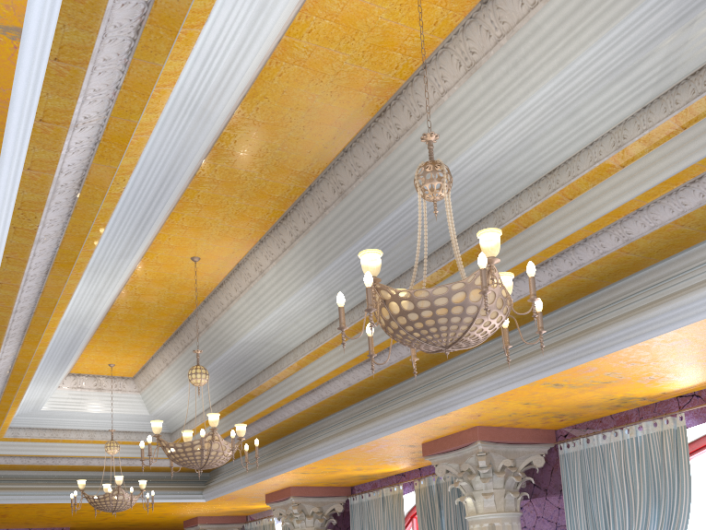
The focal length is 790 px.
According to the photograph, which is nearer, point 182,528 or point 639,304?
point 639,304

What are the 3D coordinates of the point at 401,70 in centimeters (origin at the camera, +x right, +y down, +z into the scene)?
(31, -119, 542)

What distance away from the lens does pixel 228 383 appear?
10.1 metres

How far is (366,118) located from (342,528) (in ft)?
27.1

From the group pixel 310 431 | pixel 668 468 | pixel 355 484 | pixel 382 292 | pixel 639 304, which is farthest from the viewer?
pixel 355 484

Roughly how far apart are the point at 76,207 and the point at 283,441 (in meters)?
6.92

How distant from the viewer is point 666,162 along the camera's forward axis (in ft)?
15.3

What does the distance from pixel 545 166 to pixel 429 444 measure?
419 centimetres

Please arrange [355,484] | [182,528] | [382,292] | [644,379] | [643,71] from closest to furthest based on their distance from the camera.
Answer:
1. [382,292]
2. [643,71]
3. [644,379]
4. [355,484]
5. [182,528]

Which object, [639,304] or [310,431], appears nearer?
[639,304]

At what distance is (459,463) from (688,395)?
8.10 feet

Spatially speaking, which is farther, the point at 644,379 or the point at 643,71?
the point at 644,379

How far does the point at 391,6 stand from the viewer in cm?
490

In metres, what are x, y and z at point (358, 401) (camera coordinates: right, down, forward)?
(0.06, 1.55, 9.00)

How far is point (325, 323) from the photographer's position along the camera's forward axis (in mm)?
7900

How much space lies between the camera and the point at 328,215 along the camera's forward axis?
669 centimetres

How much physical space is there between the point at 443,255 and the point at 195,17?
309 centimetres

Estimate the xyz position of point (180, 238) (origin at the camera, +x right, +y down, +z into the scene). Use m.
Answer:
(-1.57, -0.22, 7.49)

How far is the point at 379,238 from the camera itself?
6.53m

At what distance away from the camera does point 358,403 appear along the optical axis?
9.09 m

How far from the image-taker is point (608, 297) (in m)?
5.95

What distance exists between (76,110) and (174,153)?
1.62 meters

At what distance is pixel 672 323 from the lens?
5096 mm
